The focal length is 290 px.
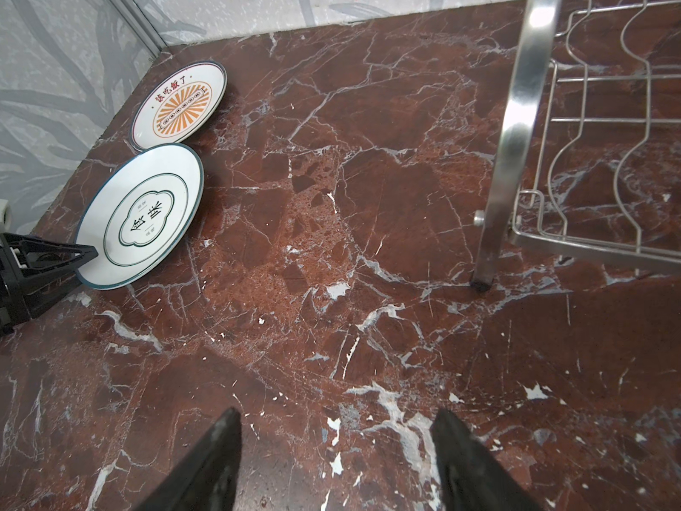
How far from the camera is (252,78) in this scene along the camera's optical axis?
0.445 m

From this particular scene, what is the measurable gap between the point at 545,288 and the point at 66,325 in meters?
0.510

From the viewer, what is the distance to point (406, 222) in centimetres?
26.8

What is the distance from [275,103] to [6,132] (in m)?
0.477

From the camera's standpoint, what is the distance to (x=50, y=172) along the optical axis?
1.733ft

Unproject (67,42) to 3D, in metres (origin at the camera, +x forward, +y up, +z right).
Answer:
(0.515, 0.365, -0.500)

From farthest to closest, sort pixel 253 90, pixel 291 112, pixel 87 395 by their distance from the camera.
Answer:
1. pixel 253 90
2. pixel 291 112
3. pixel 87 395

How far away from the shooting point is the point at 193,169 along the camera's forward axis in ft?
1.175

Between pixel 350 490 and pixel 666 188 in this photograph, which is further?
pixel 666 188

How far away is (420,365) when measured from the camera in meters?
0.216

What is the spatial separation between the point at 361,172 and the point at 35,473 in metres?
0.433

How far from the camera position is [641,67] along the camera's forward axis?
0.261 m

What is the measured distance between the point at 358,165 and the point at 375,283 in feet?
0.423

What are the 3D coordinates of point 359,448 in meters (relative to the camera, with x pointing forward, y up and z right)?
(0.206, -0.129, 0.014)

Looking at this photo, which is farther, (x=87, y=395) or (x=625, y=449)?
(x=87, y=395)

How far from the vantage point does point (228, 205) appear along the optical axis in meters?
0.347

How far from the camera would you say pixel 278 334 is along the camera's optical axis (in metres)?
0.259

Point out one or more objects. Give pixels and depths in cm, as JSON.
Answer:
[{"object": "dish rack", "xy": [515, 132], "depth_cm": 11.8}, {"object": "orange sunburst plate", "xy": [178, 105], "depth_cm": 46.7}]
